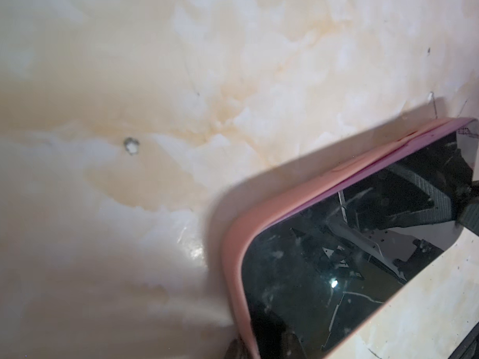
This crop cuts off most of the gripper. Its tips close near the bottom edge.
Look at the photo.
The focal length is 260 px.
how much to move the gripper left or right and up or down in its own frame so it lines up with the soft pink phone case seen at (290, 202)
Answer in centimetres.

1.0 cm right; 5.1 cm up

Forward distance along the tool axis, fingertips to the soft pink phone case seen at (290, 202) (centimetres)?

approx. 1.4 cm

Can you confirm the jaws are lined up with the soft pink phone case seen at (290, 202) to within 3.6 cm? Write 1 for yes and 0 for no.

0

